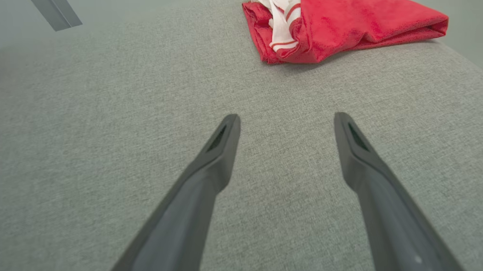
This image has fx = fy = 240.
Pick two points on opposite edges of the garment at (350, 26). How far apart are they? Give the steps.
Actual size ≈ 21.7 cm
Edge pixels: (243, 11), (428, 38)
Size in the image = √((428 - 243)² + (38 - 11)²) = 187 px
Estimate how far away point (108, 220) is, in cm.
14.2
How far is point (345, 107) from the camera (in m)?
0.191
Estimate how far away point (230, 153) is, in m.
0.089
